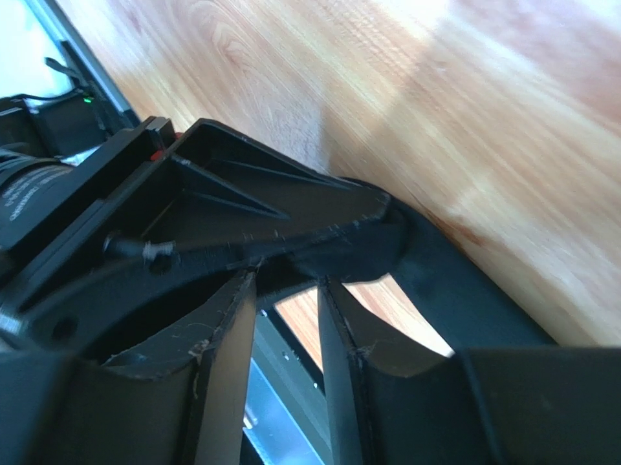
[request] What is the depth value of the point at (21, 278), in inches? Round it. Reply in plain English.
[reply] In camera coordinates, the point at (21, 278) has a depth of 4 in.
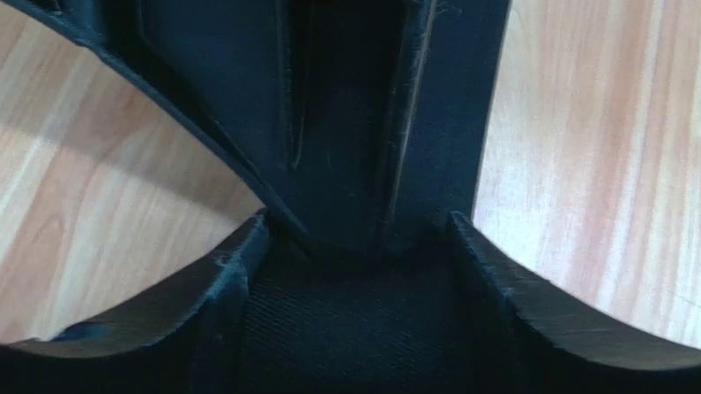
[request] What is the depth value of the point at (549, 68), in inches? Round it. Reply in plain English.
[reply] In camera coordinates, the point at (549, 68) has a depth of 7 in.
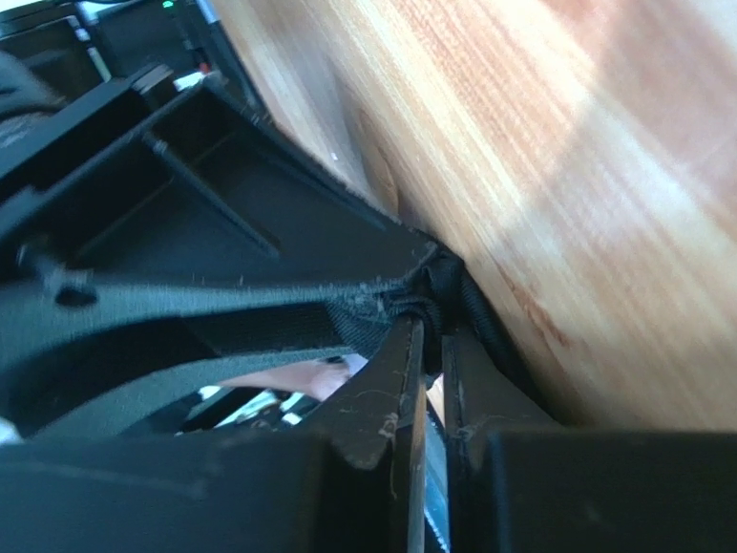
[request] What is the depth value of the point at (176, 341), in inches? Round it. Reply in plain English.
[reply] In camera coordinates, the point at (176, 341) has a depth of 7 in.
